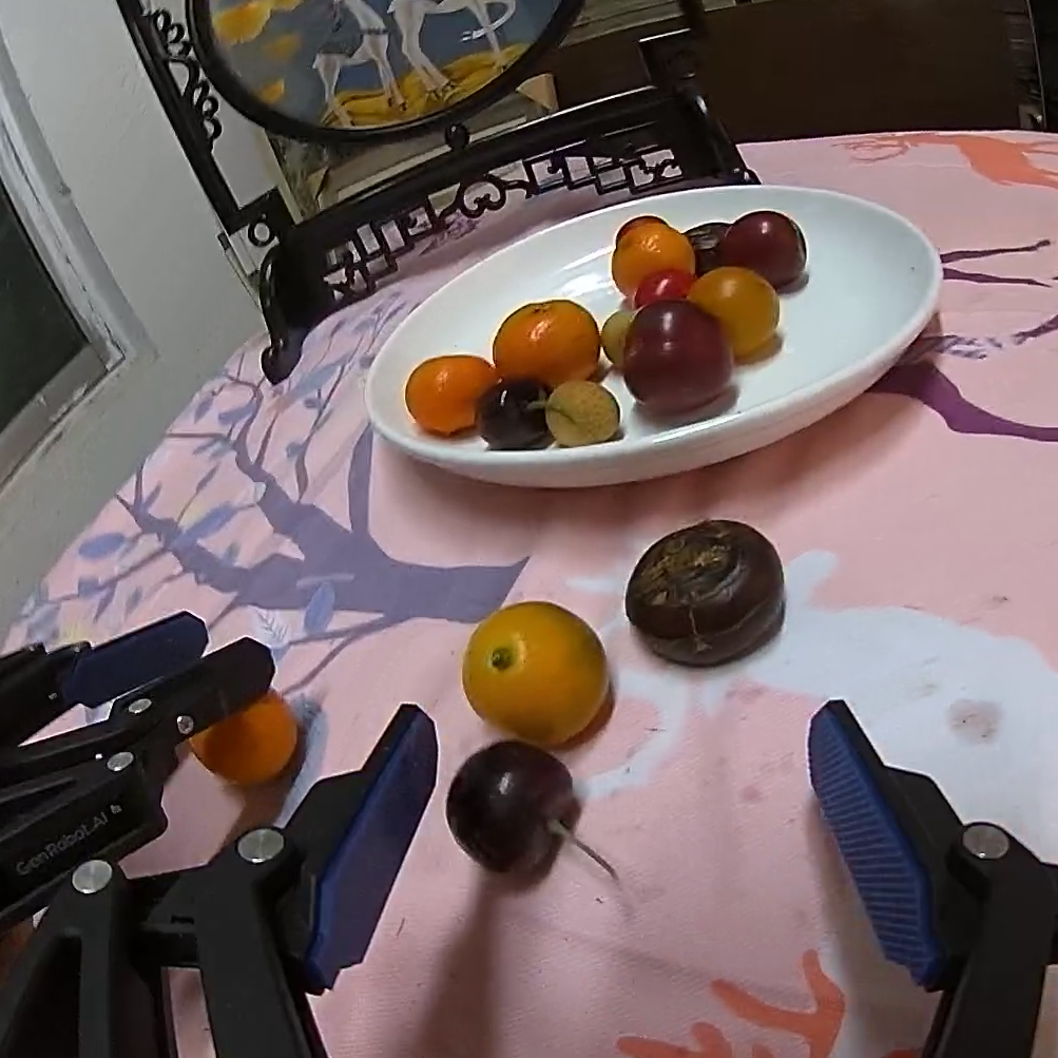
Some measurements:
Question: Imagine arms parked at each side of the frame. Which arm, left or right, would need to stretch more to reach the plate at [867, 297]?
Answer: left

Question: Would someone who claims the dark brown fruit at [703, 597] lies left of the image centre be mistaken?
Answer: yes

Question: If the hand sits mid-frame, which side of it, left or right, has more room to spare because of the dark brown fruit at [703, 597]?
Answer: left

